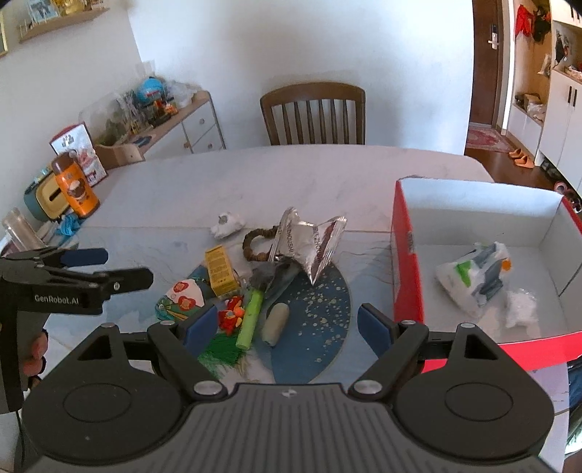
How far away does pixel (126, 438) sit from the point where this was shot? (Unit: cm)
About 3.5 cm
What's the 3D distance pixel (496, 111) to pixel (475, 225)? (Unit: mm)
About 2999 mm
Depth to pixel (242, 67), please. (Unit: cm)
About 107.8 cm
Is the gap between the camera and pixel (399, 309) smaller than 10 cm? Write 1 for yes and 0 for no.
0
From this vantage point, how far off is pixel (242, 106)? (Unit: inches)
About 48.6 in
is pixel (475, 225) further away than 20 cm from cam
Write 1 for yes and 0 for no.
1
